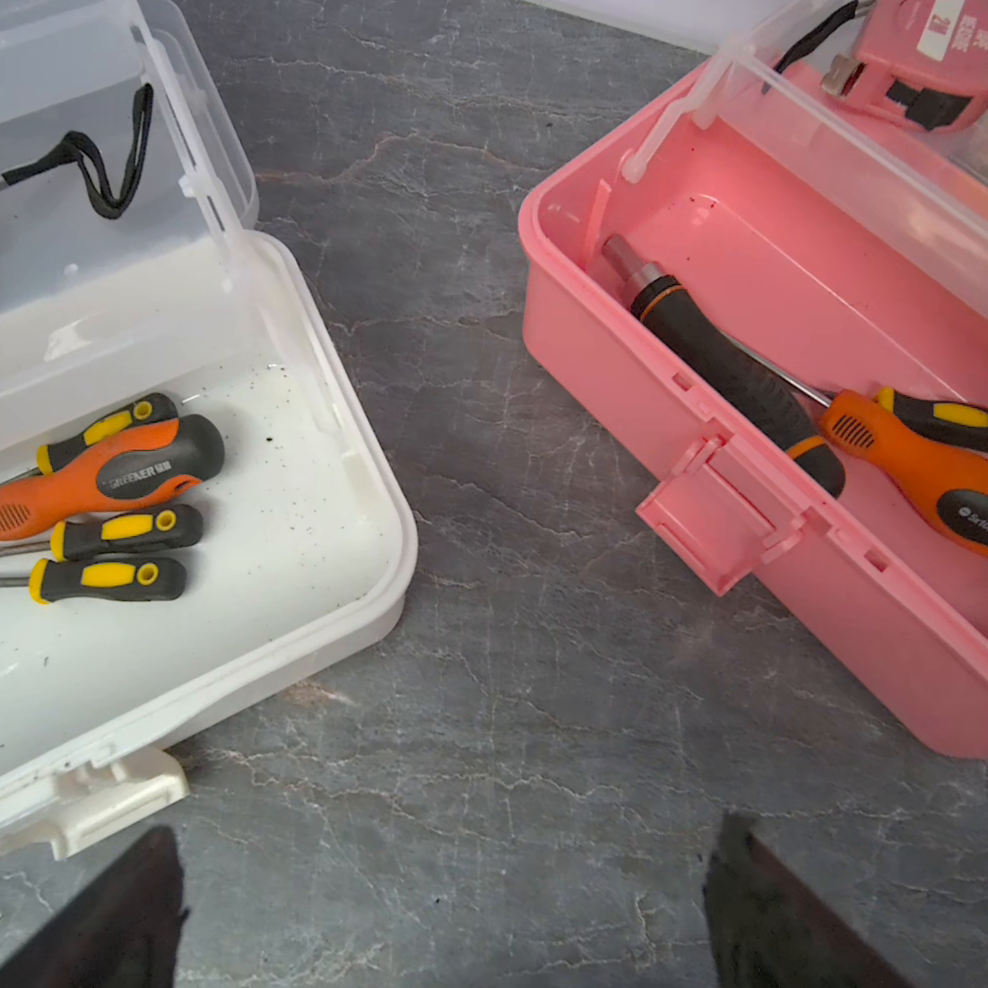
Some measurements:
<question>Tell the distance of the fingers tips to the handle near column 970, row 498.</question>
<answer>About 27.2 cm straight-line.</answer>
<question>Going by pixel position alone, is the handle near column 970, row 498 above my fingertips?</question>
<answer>Yes.</answer>
